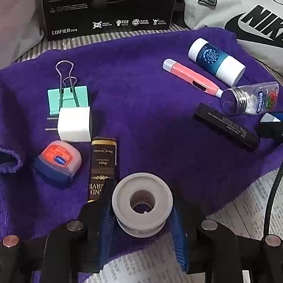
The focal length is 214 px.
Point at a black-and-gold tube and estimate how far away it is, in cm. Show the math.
Pixel: (102, 164)
Edge pixels: (89, 168), (115, 170)
Size in pixels = √((115 - 89)² + (170 - 168)²) = 26 px
Actual size ≈ 2.2 cm
Depth = focal length · actual size / size in pixels = 214 · 2.2 / 26 = 18.1 cm
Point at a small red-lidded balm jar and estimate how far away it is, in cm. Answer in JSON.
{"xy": [58, 162], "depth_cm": 15.9}
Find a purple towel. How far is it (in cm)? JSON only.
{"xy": [144, 84], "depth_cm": 24.7}
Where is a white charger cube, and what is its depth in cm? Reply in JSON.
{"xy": [74, 124], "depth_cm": 17.6}
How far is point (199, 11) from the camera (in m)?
0.31
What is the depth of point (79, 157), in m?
0.17
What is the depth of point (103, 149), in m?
0.18
